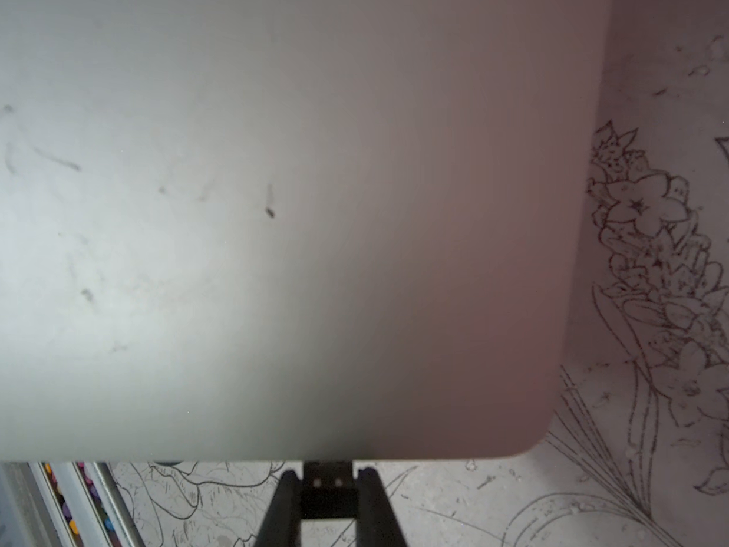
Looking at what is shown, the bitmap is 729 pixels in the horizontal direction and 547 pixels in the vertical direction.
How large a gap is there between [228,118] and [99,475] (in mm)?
248

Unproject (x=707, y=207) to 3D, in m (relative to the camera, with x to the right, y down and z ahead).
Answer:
(0.103, -0.019, 0.130)

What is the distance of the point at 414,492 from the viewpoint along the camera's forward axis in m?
0.161

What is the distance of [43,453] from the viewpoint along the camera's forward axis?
7.3 centimetres

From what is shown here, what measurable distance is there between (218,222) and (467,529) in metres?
0.147

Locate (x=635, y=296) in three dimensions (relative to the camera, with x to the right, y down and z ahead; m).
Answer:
(0.086, 0.007, 0.136)

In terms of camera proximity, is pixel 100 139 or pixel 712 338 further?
pixel 712 338

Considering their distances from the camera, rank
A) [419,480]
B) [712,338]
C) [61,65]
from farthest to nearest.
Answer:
[419,480] → [712,338] → [61,65]

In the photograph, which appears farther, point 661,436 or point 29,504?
point 29,504

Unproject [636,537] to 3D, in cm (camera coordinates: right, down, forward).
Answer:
(8.6, 7.9, 13.8)

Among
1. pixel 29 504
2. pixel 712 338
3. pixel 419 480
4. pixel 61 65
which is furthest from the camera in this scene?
pixel 29 504

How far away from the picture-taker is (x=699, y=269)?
0.430 ft

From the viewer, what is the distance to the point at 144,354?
0.069 m

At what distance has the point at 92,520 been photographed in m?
0.223

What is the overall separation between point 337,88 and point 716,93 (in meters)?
0.131

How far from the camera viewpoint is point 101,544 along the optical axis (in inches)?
8.67

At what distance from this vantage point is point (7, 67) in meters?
0.055

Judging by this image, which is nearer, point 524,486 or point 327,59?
point 327,59

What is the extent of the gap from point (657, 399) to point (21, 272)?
0.171m

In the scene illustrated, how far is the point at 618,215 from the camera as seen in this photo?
138 mm

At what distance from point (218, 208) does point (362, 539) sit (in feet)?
0.191

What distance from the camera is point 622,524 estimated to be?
13.9cm

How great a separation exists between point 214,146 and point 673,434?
155 millimetres
